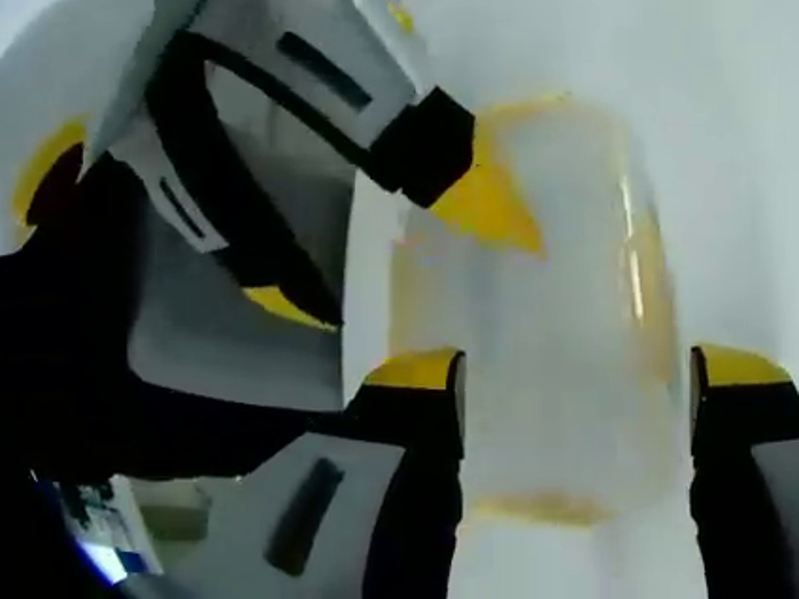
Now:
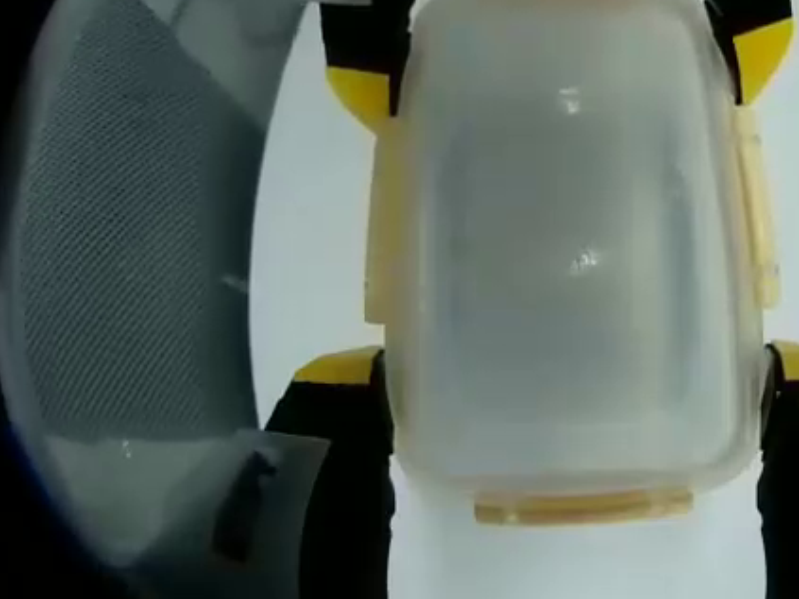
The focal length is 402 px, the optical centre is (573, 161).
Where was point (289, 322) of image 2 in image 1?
hidden
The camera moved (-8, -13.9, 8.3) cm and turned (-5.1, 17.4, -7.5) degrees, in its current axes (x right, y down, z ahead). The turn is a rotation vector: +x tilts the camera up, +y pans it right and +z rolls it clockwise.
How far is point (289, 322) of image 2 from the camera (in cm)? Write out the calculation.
Same point in image 1: hidden, so can't triangulate
Depth by eye ≈ 15.6 cm
